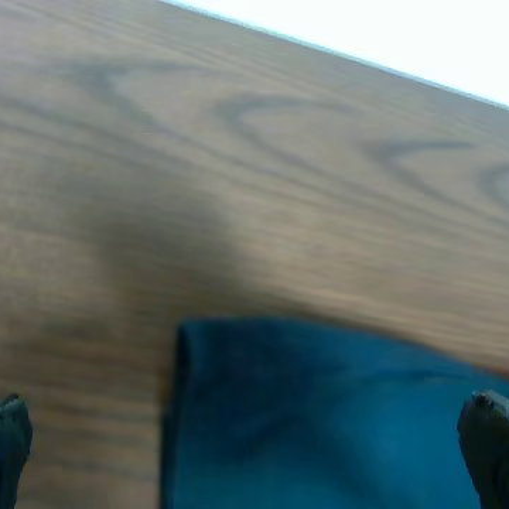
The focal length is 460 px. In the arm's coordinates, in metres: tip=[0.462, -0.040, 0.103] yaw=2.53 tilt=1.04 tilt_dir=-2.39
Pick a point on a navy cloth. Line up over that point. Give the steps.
Navy cloth: pixel (310, 419)
Going straight down, the gripper lands at: (153, 473)
Error right in the image ≈ 0.070 m
Error up in the image ≈ 0.025 m
Image right, in the arm's axes = (cos(yaw), sin(yaw)) = (cos(2.53), sin(2.53)) = (-0.819, 0.574)
Image up, in the arm's axes = (-sin(yaw), cos(yaw)) = (-0.574, -0.819)
Move = error right · image right + error up · image up = 0.070 · (-0.819, 0.574) + 0.025 · (-0.574, -0.819) = (-0.072, 0.020) m
Goal = tip + move = (0.462, -0.040) + (-0.072, 0.020) = (0.390, -0.020) m
Distance to move = √((-0.072)² + 0.020²) = 0.075 m
Already lined up (within 0.02 m)? 0.075 ≥ 0.02, so no
